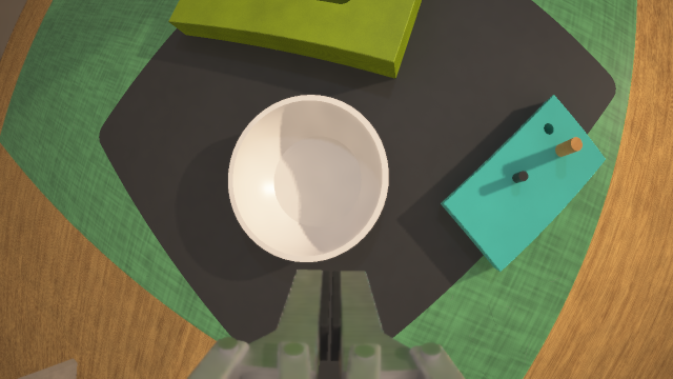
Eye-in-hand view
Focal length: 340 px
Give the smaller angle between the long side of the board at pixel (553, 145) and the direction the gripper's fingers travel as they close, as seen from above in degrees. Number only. 43
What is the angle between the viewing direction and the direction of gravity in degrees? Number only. 12
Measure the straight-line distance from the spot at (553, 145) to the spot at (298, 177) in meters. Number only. 0.18
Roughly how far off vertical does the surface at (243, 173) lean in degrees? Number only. 17
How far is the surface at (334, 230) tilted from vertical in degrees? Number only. 43
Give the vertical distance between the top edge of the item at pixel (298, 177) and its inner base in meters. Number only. 0.03
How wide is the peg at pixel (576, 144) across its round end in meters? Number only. 0.01
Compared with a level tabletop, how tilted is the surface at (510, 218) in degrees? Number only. 0
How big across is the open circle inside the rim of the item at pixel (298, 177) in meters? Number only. 0.10
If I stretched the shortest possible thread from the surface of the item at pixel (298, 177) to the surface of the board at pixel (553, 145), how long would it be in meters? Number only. 0.04
